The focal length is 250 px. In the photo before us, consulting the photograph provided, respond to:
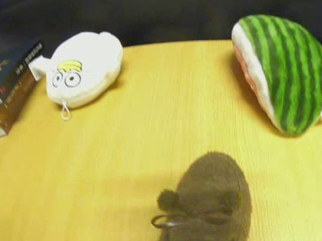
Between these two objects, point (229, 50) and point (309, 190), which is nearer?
point (309, 190)

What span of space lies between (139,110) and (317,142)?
0.993 ft

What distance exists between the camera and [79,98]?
0.471m

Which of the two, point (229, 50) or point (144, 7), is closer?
point (229, 50)

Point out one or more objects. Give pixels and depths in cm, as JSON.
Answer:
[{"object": "yellow table", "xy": [82, 194], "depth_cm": 33.4}, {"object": "green striped watermelon toy", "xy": [286, 71], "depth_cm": 33.0}]

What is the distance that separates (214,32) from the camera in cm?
74.9

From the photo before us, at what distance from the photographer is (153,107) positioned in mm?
449

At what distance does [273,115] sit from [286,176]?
0.349 ft

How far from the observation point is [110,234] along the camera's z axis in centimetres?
27.6

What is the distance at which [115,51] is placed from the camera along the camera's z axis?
0.501m

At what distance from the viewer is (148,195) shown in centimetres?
30.9

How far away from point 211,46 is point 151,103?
0.899 ft

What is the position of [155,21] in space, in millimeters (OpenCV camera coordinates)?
(-31, -354, 732)

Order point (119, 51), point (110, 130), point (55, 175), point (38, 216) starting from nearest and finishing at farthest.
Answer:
point (38, 216) → point (55, 175) → point (110, 130) → point (119, 51)

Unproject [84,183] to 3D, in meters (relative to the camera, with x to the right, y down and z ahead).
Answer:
(-0.114, 0.099, 0.348)

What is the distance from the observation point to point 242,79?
477 mm

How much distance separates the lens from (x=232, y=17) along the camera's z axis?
2.308 ft

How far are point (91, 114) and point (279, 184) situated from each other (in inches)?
14.04
